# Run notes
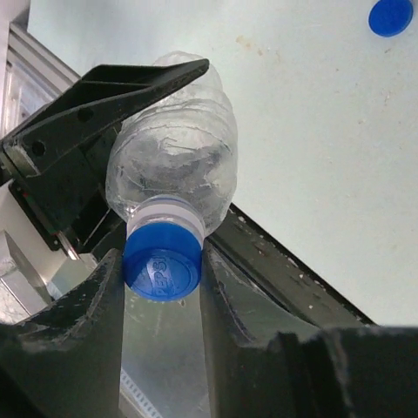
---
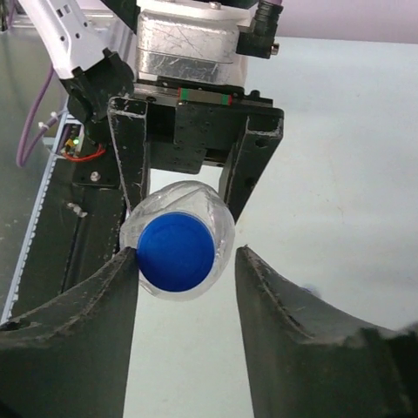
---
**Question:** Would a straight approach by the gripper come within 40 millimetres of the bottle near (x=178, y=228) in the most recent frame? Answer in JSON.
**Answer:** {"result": true}

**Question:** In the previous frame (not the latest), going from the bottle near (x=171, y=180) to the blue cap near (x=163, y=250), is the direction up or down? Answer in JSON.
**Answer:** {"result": "down"}

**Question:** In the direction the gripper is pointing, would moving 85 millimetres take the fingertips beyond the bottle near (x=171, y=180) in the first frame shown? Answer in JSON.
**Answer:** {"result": true}

